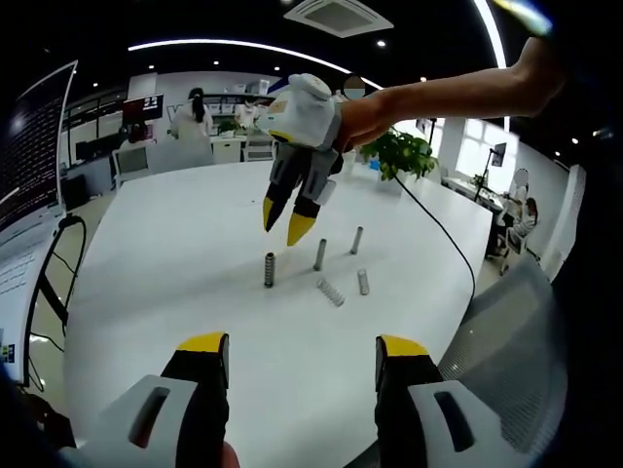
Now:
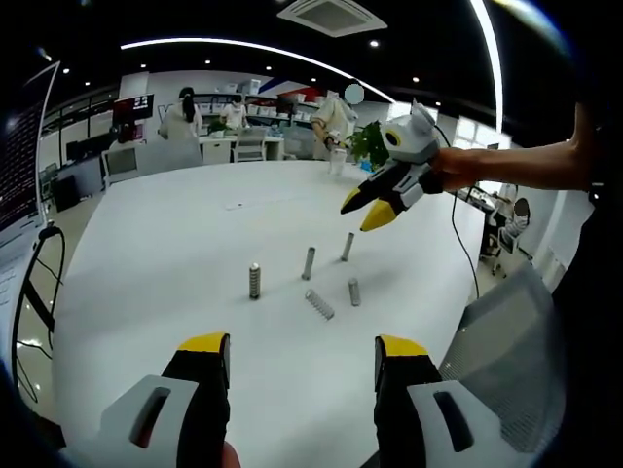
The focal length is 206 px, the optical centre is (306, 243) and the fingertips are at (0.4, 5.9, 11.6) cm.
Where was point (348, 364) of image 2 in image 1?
[354, 354]
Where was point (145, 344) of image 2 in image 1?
[157, 333]
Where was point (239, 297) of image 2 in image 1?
[253, 286]
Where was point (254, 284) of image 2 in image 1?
[269, 271]
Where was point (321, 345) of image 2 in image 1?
[331, 331]
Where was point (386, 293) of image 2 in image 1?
[395, 283]
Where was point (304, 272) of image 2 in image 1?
[315, 263]
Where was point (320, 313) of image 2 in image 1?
[330, 301]
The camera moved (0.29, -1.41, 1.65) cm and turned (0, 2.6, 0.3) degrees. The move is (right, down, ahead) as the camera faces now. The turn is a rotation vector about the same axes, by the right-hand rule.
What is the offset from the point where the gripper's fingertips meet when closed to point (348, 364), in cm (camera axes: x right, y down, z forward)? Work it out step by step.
Match in image 1: (354, 354)
Lens distortion: too large to triangulate
Estimated depth ≈ 21.7 cm
Right of the camera ≈ 5.1 cm
Down from the camera ≈ 14.7 cm
From the fingertips = (right, down, depth) - fingertips = (5.1, 14.7, 21.7) - (0.4, 5.9, 11.6) = (4.7, 8.8, 10.1) cm
If I closed now, would that point be between the fingertips? no
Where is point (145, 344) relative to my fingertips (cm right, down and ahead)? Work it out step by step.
Match in image 1: (157, 333)
Lens distortion: too large to triangulate
Estimated depth ≈ 17.7 cm
Right of the camera ≈ -20.4 cm
Down from the camera ≈ 12.8 cm
From the fingertips = (right, down, depth) - fingertips = (-20.4, 12.8, 17.7) - (0.4, 5.9, 11.6) = (-20.8, 6.9, 6.1) cm
If I closed now, would that point be between the fingertips? no
